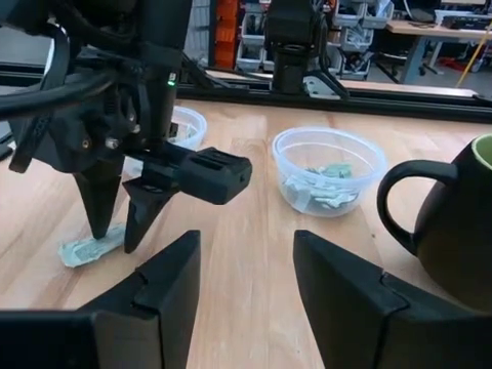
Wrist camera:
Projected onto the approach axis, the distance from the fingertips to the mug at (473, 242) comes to 8.3 centimeters.
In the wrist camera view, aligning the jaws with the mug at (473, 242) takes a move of 15.0 centimeters to the right and 4.8 centimeters down.
